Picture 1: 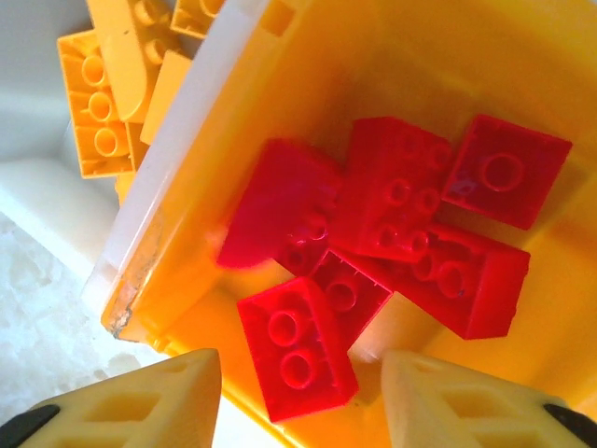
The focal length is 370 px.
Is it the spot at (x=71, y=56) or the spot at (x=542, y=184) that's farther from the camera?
The spot at (x=71, y=56)

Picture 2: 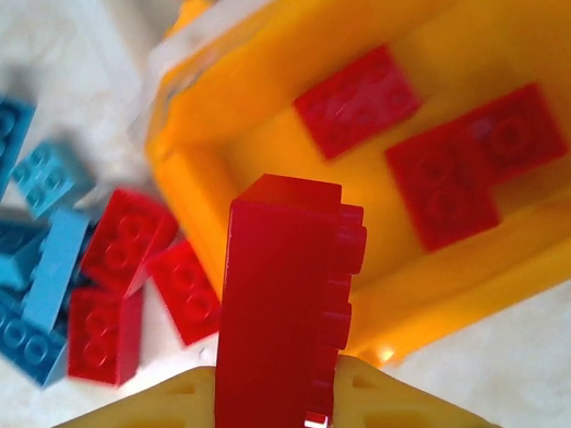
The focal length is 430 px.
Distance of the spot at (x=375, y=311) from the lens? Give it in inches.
6.5in

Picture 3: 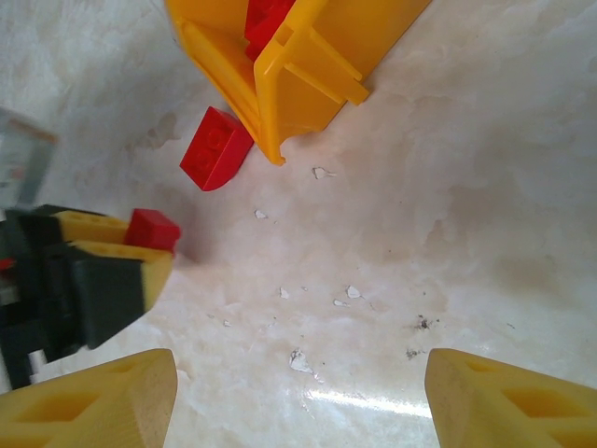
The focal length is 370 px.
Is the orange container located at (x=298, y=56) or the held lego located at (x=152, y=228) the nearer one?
The orange container

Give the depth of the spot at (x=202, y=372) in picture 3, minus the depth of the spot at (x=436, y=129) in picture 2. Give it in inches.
3.4in

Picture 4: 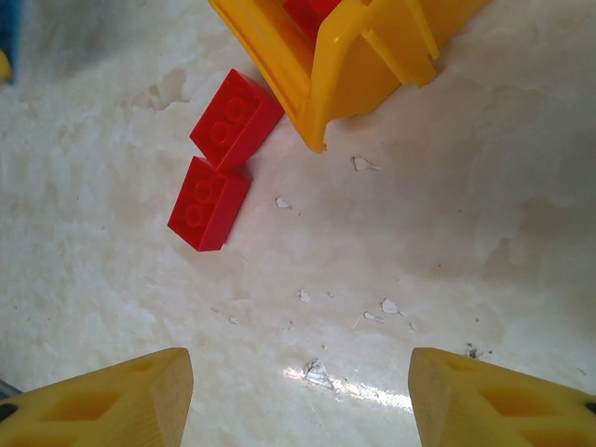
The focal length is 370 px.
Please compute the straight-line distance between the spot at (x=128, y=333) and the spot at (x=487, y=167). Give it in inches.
10.7in

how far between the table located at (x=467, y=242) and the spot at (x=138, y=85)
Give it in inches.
10.1in

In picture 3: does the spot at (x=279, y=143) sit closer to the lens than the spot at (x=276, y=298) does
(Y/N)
Y

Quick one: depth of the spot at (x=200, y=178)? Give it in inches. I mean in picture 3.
9.7in

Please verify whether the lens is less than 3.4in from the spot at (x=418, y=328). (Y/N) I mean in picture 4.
N

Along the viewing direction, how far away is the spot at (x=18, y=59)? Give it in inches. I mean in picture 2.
9.9in

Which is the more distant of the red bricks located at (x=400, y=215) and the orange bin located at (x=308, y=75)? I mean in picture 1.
The red bricks

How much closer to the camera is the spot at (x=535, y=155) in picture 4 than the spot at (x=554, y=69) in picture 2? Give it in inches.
1.6in

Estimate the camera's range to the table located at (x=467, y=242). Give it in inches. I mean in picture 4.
6.3in

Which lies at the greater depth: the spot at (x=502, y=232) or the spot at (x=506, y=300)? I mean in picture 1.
The spot at (x=502, y=232)

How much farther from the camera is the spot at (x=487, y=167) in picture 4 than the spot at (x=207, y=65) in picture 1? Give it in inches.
2.5in

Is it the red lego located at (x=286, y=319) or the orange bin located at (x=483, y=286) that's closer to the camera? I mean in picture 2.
The red lego

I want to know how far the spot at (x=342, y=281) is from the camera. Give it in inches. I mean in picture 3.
8.3in

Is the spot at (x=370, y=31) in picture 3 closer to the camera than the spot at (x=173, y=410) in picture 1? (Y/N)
N

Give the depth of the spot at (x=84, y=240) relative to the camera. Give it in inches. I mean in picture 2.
8.3in

